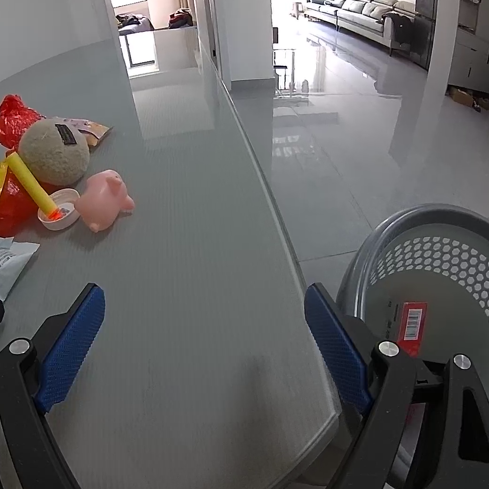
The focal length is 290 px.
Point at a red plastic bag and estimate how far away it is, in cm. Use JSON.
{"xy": [16, 117], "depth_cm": 24.6}
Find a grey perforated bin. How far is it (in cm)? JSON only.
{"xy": [443, 256], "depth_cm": 23.4}
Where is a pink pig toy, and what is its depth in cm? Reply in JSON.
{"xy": [105, 197], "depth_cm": 19.5}
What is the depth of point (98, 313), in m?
0.107
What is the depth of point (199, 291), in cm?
16.9
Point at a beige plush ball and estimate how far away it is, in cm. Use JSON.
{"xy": [53, 148], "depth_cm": 21.5}
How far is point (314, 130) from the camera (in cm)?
167.0
